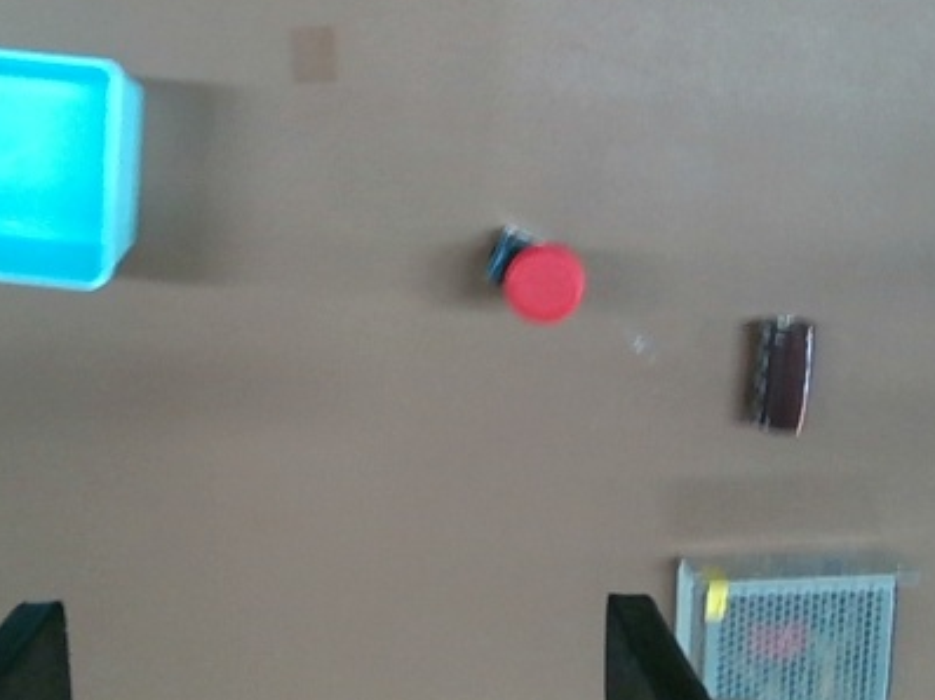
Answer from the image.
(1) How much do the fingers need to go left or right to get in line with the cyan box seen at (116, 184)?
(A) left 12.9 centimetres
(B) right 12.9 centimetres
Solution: A
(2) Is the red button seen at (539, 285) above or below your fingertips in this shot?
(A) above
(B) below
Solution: A
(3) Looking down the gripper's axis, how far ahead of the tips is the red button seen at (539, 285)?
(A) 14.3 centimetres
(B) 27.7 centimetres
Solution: B
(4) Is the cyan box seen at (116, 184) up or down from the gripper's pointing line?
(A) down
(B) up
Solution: B
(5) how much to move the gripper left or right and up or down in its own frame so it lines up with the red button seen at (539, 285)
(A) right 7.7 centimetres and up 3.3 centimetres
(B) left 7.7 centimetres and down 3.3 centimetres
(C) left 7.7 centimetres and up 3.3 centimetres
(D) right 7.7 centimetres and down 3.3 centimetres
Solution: A
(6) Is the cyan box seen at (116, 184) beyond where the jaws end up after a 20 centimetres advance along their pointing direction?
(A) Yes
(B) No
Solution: A
